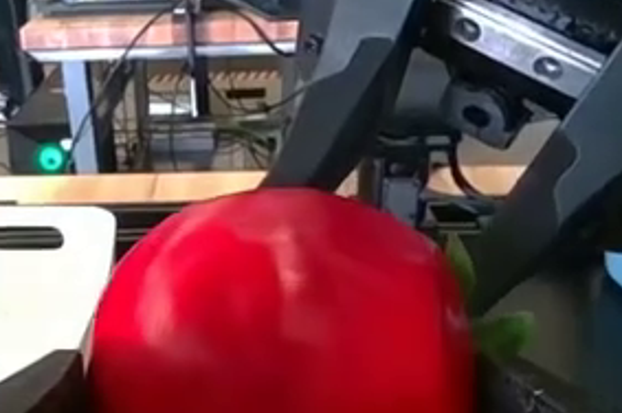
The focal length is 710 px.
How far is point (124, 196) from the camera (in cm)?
68.9
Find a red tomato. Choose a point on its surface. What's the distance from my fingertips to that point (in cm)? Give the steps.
Where the fingertips would meet: pixel (288, 387), depth ≈ 11.0 cm
Red tomato: pixel (284, 335), depth ≈ 9.3 cm
Forward = object depth - fingertip depth = 9.3 - 11.0 = -1.7 cm
Right of the fingertips ≈ -0.2 cm
Down from the fingertips ≈ -1.0 cm
Total distance = sqrt(forward^2 + right^2 + down^2) = sqrt((-1.7)^2 + (-0.2)^2 + (-1.0)^2) = 2.0 cm
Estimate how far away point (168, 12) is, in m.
1.567
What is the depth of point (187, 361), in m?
0.094
